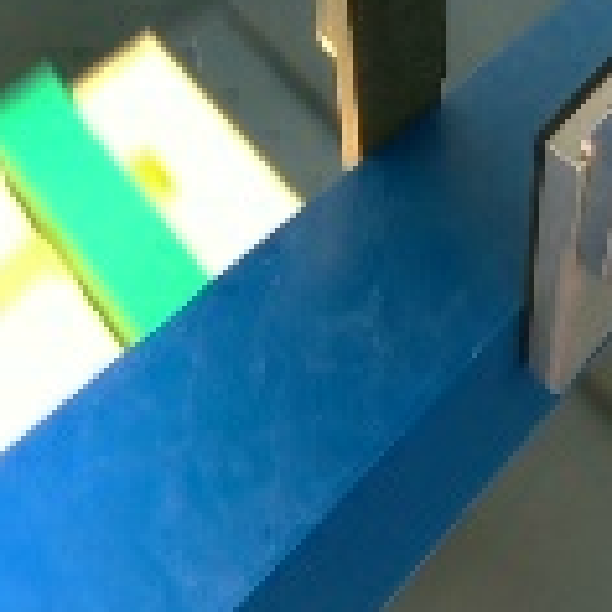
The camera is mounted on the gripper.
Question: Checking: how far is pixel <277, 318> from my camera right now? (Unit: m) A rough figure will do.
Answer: 0.14 metres.

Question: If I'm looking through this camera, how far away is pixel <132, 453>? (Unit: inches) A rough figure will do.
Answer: 5 inches.

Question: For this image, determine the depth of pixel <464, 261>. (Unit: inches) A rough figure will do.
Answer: 5 inches.

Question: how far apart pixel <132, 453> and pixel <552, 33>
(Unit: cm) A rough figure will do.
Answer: 12 centimetres.

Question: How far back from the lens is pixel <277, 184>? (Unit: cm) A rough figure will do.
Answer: 41 centimetres.

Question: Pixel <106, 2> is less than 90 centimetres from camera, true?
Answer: Yes.

